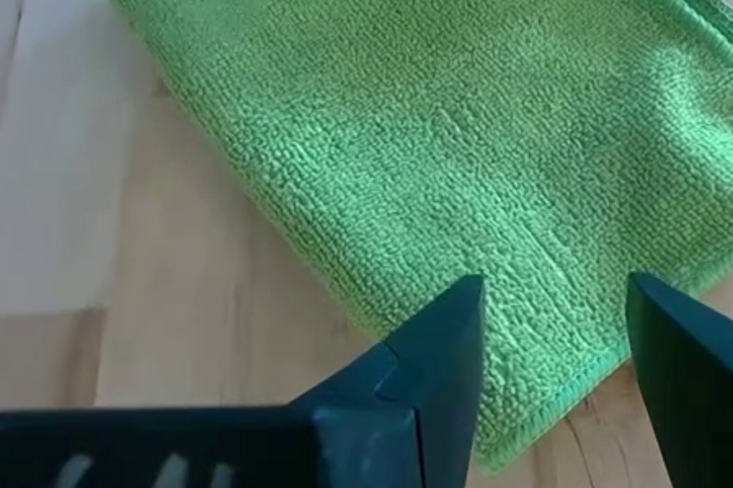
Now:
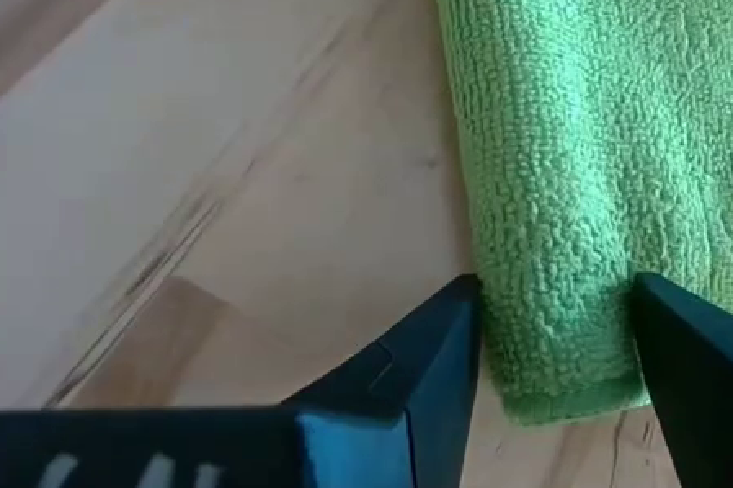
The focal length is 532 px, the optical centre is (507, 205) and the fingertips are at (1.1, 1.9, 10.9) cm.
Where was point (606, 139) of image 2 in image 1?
[437, 244]
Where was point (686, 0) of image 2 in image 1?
[440, 98]
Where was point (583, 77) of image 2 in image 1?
[396, 220]
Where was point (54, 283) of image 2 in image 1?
out of view
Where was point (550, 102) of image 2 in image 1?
[378, 265]
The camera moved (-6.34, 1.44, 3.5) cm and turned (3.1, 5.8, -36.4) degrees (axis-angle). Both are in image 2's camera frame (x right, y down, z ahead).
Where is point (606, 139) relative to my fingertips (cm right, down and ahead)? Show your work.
Match in image 1: (437, 244)
Lens distortion: small
Without the rotation = (437, 244) rotated by (-3.1, -5.8, 36.4) degrees = (366, 205)
Shift in x = 366 − 606 = -240 px
Pixels from centre = 366 − 507 = -141 px
Depth = (focal length × move right − pixels from centre × move ahead) ÷ shift = (532 × (-6.34) − (-141) × 3.5) ÷ (-240) = (-3372.88 − (-493.5)) ÷ (-240) = -2879.38 ÷ (-240) = 12.0 cm
Right of the camera = (x − centre x) × depth ÷ focal length = (606 − 507) × 12.0 ÷ 532 = 2.2 cm
Down from the camera = (y − centre y) × depth ÷ focal length = (139 − 205) × 12.0 ÷ 532 = -1.5 cm
From the fingertips = (right, down, depth) − fingertips = (2.2, -1.5, 12.0) − (1.1, 1.9, 10.9) = (1.1, -3.4, 1.1) cm
Is that point where the fingertips would close? no
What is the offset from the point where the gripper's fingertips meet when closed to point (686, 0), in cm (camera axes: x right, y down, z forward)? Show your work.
Match in image 1: (440, 98)
Lens distortion: small
Without the rotation = (440, 98) rotated by (-3.1, -5.8, 36.4) degrees = (457, 89)
Shift in x = 457 − 686 = -229 px
Pixels from centre = 457 − 507 = -50 px
Depth = (focal length × move right − pixels from centre × move ahead) ÷ shift = (532 × (-6.34) − (-50) × 3.5) ÷ (-229) = (-3372.88 − (-175)) ÷ (-229) = -3197.88 ÷ (-229) = 14.0 cm
Right of the camera = (x − centre x) × depth ÷ focal length = (686 − 507) × 14.0 ÷ 532 = 4.7 cm
Down from the camera = (y − centre y) × depth ÷ focal length = (0 − 205) × 14.0 ÷ 532 = -5.4 cm
From the fingertips = (right, down, depth) − fingertips = (4.7, -5.4, 14.0) − (1.1, 1.9, 10.9) = (3.6, -7.3, 3.1) cm
Is that point where the fingertips would close? no
